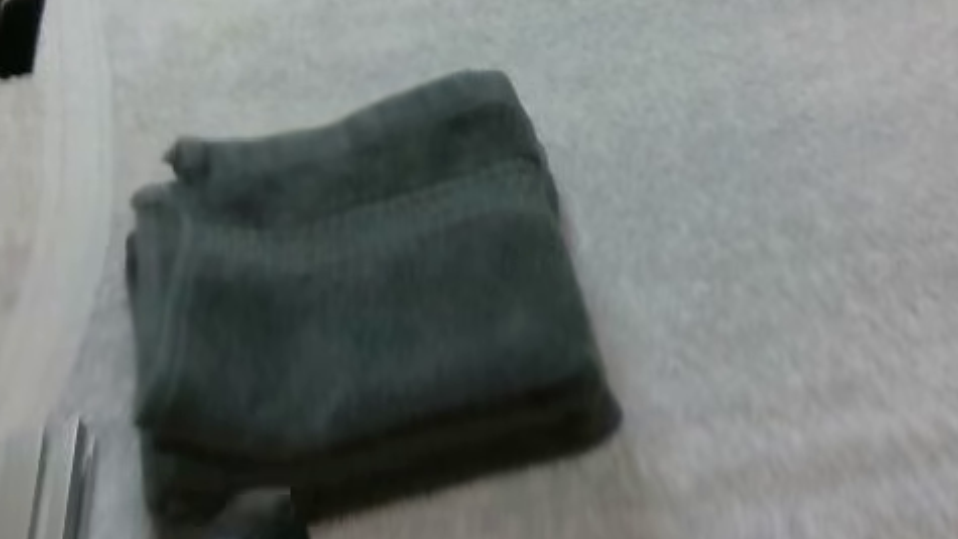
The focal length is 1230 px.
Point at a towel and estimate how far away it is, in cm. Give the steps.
Position in the image: (362, 285)
Edges: (136, 352), (568, 249)
Span in pixels = √((568 - 136)² + (352 - 249)²) = 444 px
Real span ≈ 14.4 cm
Depth = focal length · real span / span in pixels = 1230 · 14.4 / 444 = 39.9 cm
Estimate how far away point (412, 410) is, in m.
0.389
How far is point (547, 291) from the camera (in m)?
0.406
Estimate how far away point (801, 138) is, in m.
0.519
